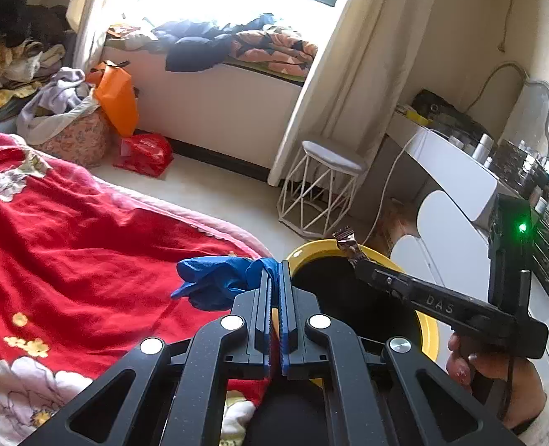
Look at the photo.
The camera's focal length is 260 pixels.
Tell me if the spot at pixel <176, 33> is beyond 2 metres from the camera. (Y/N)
N
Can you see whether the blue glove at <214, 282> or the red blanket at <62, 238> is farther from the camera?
red blanket
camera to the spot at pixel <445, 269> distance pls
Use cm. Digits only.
59.7
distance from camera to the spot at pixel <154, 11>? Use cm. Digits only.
123.4
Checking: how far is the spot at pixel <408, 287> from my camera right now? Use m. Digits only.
0.157
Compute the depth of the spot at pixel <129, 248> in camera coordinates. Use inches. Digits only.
11.6
